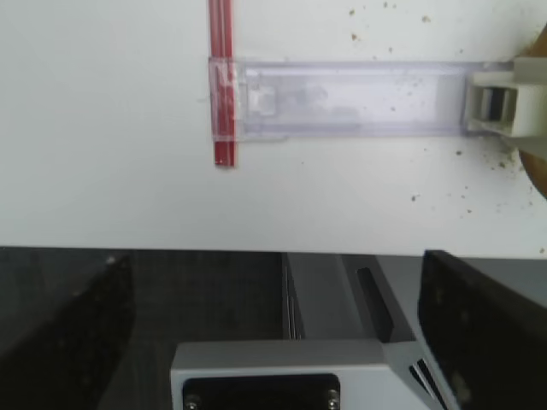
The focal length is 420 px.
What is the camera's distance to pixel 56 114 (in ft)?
0.69

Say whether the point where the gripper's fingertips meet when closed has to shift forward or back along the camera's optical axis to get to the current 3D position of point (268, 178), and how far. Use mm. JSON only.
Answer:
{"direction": "forward", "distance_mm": 98}

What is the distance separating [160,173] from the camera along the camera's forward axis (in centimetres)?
21.9

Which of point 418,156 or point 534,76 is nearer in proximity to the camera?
point 534,76

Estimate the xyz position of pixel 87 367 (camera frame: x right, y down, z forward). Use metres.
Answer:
(-0.035, 0.034, 0.080)

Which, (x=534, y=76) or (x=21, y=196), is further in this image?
(x=21, y=196)

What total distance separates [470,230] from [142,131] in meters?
0.18

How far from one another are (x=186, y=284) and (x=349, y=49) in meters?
0.71

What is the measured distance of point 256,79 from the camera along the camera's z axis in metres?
0.20

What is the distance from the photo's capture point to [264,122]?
21.0cm

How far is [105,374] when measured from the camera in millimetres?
89

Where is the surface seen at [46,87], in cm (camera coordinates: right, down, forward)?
(-11.2, -4.8, 20.7)

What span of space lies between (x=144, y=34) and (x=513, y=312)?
0.19m

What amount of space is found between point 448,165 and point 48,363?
0.647 ft

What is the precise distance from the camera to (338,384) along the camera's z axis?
0.22 metres

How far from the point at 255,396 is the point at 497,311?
169 mm

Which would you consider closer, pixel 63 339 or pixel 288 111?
pixel 63 339

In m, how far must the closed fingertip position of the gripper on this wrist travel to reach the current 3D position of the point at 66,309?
0.06

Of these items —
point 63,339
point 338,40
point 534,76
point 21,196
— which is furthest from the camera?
point 21,196

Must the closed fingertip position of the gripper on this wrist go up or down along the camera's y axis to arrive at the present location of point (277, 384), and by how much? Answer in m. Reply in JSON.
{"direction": "down", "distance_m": 0.076}

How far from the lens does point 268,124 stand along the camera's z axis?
210 mm

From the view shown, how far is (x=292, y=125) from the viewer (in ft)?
0.69

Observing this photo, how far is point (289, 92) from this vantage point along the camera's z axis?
0.674 ft

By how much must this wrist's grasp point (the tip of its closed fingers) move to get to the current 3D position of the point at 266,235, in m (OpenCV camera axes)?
(-0.006, -0.001, 0.107)

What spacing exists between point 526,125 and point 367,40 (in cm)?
7.8

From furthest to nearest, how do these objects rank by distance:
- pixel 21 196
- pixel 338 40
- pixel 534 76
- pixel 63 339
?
pixel 21 196 > pixel 338 40 > pixel 534 76 > pixel 63 339

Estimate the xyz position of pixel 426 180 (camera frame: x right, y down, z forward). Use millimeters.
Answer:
(79, -3, 217)
